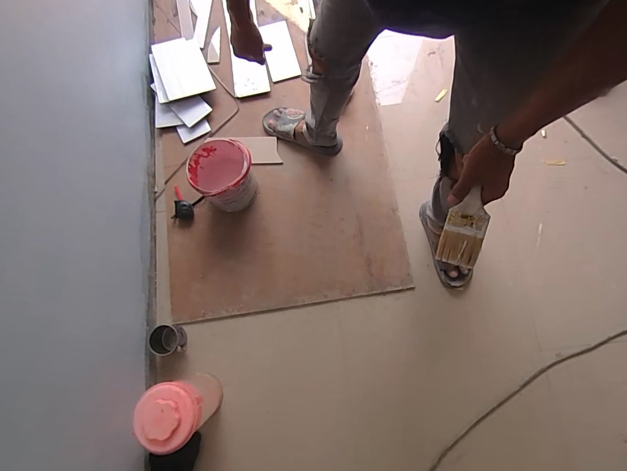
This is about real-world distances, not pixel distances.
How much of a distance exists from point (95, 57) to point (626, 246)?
174.9cm

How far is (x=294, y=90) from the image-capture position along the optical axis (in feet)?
4.087

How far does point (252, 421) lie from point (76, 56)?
3.710ft

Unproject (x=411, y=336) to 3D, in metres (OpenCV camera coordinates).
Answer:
(0.311, 0.322, 1.087)

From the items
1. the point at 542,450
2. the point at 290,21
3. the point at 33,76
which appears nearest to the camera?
the point at 33,76

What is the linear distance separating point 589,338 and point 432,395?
538 millimetres

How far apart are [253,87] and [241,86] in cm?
4.1

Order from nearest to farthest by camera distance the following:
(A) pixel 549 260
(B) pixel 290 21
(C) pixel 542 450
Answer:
(C) pixel 542 450
(A) pixel 549 260
(B) pixel 290 21

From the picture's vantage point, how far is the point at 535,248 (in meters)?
1.141

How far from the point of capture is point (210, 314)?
1114mm

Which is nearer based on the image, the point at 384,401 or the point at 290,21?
the point at 384,401

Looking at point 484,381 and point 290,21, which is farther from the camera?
point 290,21

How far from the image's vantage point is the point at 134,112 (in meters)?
1.110

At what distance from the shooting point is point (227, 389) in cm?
106.6

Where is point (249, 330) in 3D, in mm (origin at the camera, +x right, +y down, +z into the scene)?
(-210, 315, 1128)

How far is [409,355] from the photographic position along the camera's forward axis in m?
1.073

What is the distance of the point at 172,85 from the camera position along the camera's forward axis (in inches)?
47.54

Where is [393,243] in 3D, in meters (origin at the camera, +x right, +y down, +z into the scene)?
(0.263, 0.025, 1.129)

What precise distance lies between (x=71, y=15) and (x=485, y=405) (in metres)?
1.615

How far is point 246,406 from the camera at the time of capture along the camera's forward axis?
41.50 inches

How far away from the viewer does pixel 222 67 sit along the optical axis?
49.73 inches

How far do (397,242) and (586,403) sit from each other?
73.5cm

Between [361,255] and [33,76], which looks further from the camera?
[361,255]
